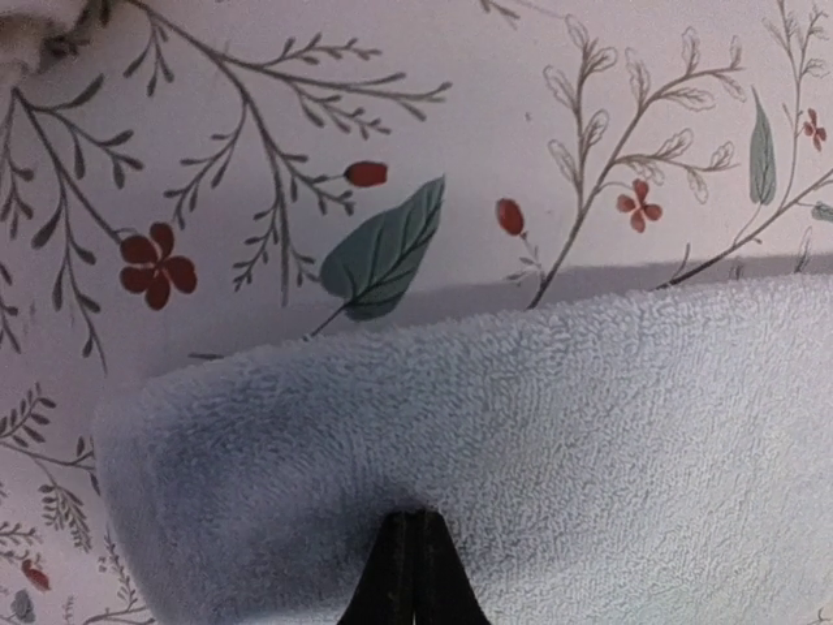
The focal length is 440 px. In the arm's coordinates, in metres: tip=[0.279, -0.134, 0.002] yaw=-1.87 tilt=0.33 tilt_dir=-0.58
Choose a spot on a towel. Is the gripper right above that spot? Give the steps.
Towel: at (620, 455)
Going straight down, the gripper lands at: (413, 531)
Offset right in the picture ≈ 0.049 m
Offset up in the picture ≈ 0.016 m
Picture right, in the arm's axes = (cos(yaw), sin(yaw)) = (cos(-1.87), sin(-1.87)) = (-0.295, -0.956)
Picture up, in the arm's axes = (-sin(yaw), cos(yaw)) = (0.956, -0.295)
Move = offset right × picture right + offset up × picture up = 0.049 × (-0.295, -0.956) + 0.016 × (0.956, -0.295) = (0.001, -0.052) m
New position = tip + move = (0.279, -0.134) + (0.001, -0.052) = (0.280, -0.186) m
Distance to move = √(0.001² + (-0.052)²) = 0.052 m
Lined up (within 0.02 m)? 0.052 ≥ 0.02, so no
